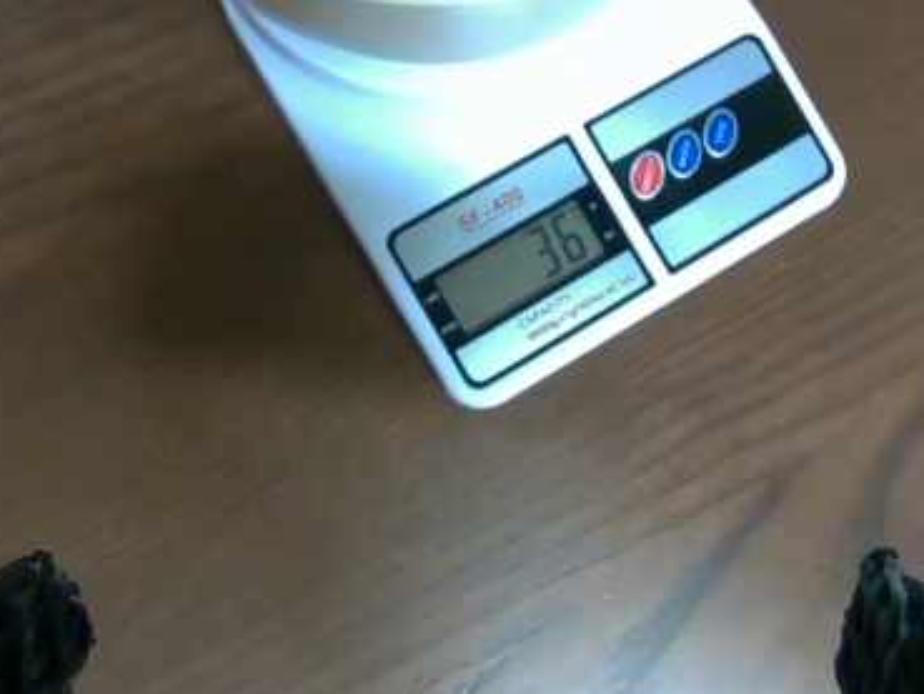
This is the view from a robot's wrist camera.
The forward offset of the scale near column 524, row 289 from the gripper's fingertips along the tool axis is 0.161 metres.
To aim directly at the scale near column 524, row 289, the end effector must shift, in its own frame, down.
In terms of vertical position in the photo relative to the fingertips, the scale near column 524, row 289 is further up.
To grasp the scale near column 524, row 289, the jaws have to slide right.
